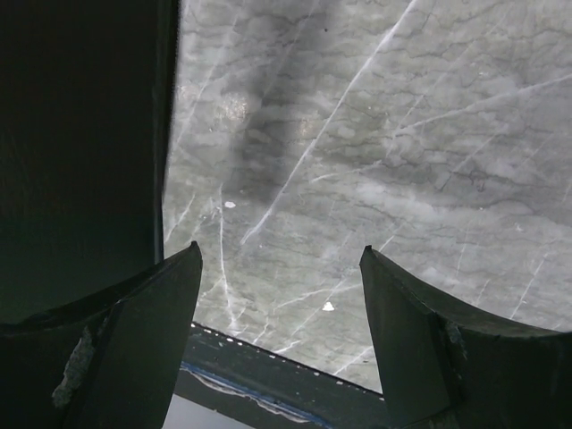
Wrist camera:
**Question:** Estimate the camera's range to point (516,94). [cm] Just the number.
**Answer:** 17.1

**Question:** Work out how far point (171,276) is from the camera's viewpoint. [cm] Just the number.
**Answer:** 11.5

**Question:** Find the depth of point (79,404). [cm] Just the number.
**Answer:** 6.9

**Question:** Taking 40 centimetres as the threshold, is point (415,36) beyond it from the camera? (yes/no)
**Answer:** No.

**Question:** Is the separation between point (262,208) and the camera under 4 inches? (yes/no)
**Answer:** No.

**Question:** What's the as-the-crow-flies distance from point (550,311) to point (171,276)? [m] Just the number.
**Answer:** 0.228

